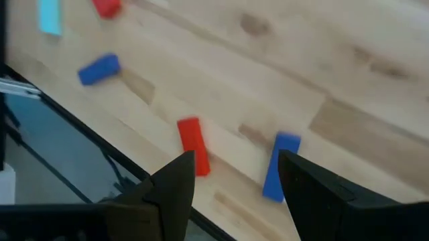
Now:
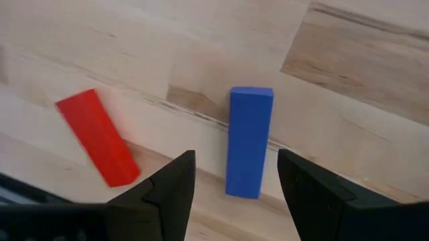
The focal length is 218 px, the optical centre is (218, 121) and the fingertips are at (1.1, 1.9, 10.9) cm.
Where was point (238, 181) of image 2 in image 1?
[271, 188]
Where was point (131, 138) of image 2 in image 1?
[211, 149]
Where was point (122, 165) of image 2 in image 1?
[202, 164]
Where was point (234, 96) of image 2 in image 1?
[278, 137]
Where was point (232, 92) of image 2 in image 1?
[277, 134]
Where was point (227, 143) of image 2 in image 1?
[269, 164]
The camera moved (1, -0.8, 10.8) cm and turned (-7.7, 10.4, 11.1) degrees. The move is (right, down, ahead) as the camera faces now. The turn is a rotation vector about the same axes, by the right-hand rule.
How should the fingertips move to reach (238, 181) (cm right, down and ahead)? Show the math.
In image 1: (271, 188)
Lens distortion: small
Without the rotation = (271, 188) rotated by (7.7, -10.4, -11.1) degrees = (238, 149)
Disparity in y = 149 - 181 = -32 px
Pixels from centre = 149 - 121 = 28 px
Depth = (focal length * move down - pixels from centre * move ahead) / disparity = (218 * (-0.8) - 28 * 10.8) / (-32) = (-174.4 - 302.4) / (-32) = -476.8 / (-32) = 14.9 cm
Right of the camera = (x - centre x) * depth / focal length = (238 - 218) * 14.9 / 218 = 1.4 cm
Down from the camera = (y - centre y) * depth / focal length = (181 - 121) * 14.9 / 218 = 4.1 cm
Offset = (right, down, depth) - fingertips = (1.4, 4.1, 14.9) - (1.1, 1.9, 10.9) = (0.3, 2.2, 4.0) cm
If I closed now, would that point be between the fingertips? no
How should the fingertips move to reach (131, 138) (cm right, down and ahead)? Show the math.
In image 1: (211, 149)
Lens distortion: small
Without the rotation = (211, 149) rotated by (7.7, -10.4, -11.1) degrees = (174, 125)
Disparity in x = 174 - 131 = 43 px
Pixels from centre = 174 - 218 = -44 px
Depth = (focal length * move right - pixels from centre * move ahead) / disparity = (218 * 1 - (-44) * 10.8) / 43 = (218 - (-475.2)) / 43 = 693.2 / 43 = 16.1 cm
Right of the camera = (x - centre x) * depth / focal length = (131 - 218) * 16.1 / 218 = -6.4 cm
Down from the camera = (y - centre y) * depth / focal length = (138 - 121) * 16.1 / 218 = 1.3 cm
Offset = (right, down, depth) - fingertips = (-6.4, 1.3, 16.1) - (1.1, 1.9, 10.9) = (-7.5, -0.6, 5.2) cm
If I closed now, would that point be between the fingertips? no
